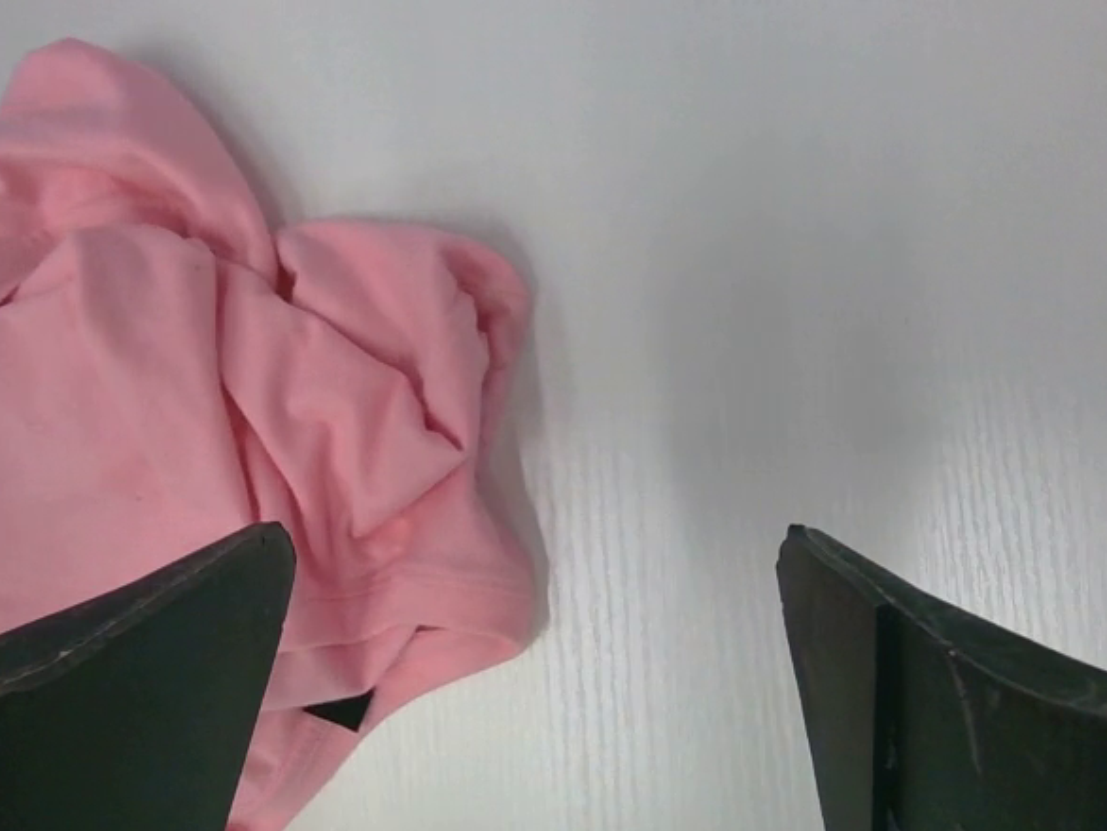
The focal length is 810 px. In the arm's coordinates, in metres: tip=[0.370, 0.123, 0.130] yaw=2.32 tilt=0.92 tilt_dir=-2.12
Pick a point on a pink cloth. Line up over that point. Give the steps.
Pink cloth: pixel (184, 376)
Spot straight below the gripper: (662, 502)
Error right in the picture: about -0.146 m
Error up in the picture: about 0.041 m
Picture right, in the arm's axes = (cos(yaw), sin(yaw)) = (cos(2.32), sin(2.32)) = (-0.681, 0.732)
Picture up, in the arm's axes = (-sin(yaw), cos(yaw)) = (-0.732, -0.681)
Move = error right * picture right + error up * picture up = -0.146 * (-0.681, 0.732) + 0.041 * (-0.732, -0.681) = (0.069, -0.135) m
Goal = tip + move = (0.370, 0.123) + (0.069, -0.135) = (0.439, -0.012) m
Length of the move = sqrt(0.069^2 + (-0.135)^2) = 0.152 m
Lined up to begin with (within 0.02 m)? 0.152 >= 0.02, so no
